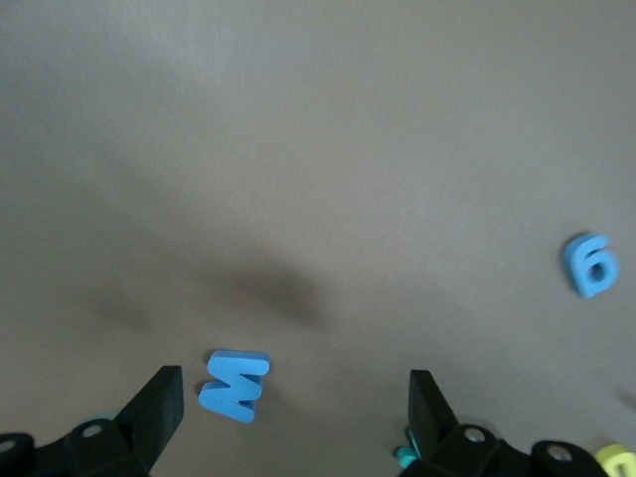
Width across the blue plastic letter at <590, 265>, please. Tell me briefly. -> Maybe 27 millimeters.
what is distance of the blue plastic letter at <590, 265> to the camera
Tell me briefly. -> Roughly 212 millimeters from the viewpoint.
